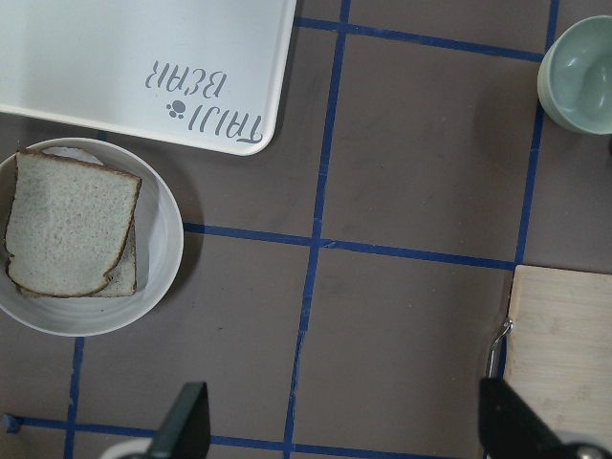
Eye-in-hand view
Image-space vertical direction needed to move the plate at <58, 316> onto the dark brown crust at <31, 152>: up or down?
Answer:
up
What should the robot do to move the plate at <58, 316> to where the bread at <71, 217> is? Give the distances along the camera's left/right, up/down and forward/back. Report lengths in millimetres. Use signs: + is left and down and forward.
Answer:
(-25, -104, -21)
Does the dark brown crust have to move left or right to be centred horizontally in the picture?
Answer:
right
In the robot's view, is the bread narrower than 200 mm?
Answer:
yes
